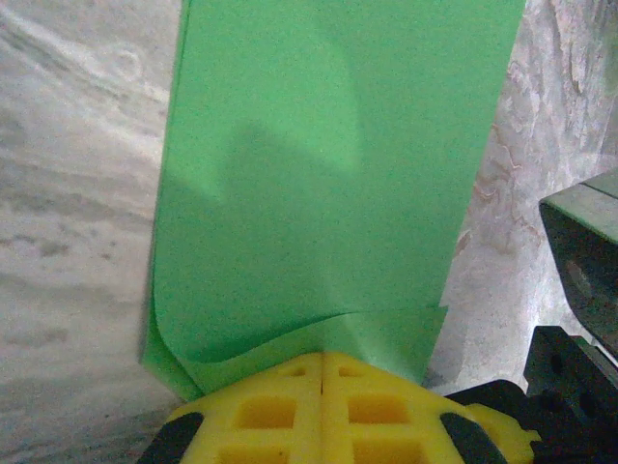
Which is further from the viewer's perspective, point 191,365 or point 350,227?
point 350,227

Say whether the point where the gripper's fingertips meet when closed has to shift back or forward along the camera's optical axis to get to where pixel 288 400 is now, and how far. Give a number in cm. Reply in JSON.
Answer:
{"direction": "back", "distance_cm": 2.3}

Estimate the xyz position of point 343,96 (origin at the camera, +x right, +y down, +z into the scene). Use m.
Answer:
(0.006, -0.028, 0.077)

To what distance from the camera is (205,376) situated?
0.069m

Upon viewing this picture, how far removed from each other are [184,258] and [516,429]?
0.102 metres

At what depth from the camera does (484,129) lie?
124mm

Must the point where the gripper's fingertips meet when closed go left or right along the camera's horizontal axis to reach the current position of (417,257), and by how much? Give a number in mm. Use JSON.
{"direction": "right", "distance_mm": 30}

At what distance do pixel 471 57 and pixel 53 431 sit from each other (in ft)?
0.414

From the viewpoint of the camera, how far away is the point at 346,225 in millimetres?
88

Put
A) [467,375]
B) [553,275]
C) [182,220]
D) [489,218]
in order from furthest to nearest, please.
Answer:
[553,275] → [467,375] → [489,218] → [182,220]

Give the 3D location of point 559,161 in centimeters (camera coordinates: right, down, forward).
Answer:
(12.8, -3.7, 19.6)

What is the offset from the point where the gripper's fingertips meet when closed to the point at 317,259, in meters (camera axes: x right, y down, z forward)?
(-0.001, -0.029, -0.009)

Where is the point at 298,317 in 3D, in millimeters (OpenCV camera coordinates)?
(-3, 19, 85)

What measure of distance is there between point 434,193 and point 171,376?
8.4 cm

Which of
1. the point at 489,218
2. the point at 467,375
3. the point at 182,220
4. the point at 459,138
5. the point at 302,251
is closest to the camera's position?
the point at 182,220

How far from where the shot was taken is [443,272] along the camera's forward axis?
0.421 ft

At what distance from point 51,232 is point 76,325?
0.014m

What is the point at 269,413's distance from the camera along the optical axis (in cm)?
7.1

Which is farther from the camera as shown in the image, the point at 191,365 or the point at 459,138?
the point at 459,138

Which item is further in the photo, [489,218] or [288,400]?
[489,218]

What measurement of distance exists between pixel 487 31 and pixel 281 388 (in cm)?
11.2

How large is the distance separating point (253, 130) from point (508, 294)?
17.2cm

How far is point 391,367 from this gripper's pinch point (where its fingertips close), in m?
0.034

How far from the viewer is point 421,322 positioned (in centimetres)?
12.4

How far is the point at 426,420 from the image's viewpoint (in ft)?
0.201

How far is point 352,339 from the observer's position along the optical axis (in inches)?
3.92

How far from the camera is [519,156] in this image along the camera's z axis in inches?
6.06
